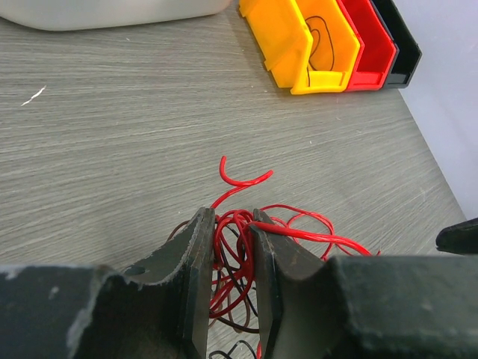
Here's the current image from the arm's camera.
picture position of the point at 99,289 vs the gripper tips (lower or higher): lower
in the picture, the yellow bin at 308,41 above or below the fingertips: above
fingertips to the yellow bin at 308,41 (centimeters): 27.1
